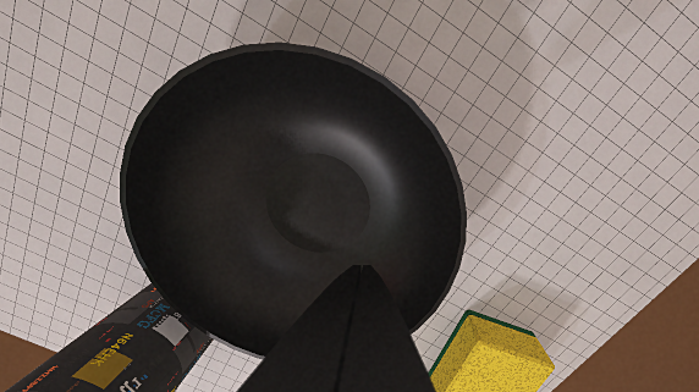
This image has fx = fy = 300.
Centering the claw on pixel (615,144) means moving it 16.5 cm to the right and 4.0 cm up.
In this camera frame, the fingers aim at the sponge once they move down.
In gripper coordinates, the offset from the fingertips to the can is 13.6 cm to the left, 6.8 cm down and 0.9 cm forward.
In the end effector frame, the vertical misalignment between the approach axis and pixel (574,282) is 6.8 cm down.
Relative to the jaws and in their own frame, the bowl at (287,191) is 6.0 cm to the left, 0.8 cm up and 9.6 cm forward.
The axial distance from the jaws to the sponge is 6.2 cm.
For the tool tip to get to pixel (205,37), move it 10.0 cm to the left, 10.4 cm up and 10.0 cm forward.
The sponge is positioned to the gripper's right.
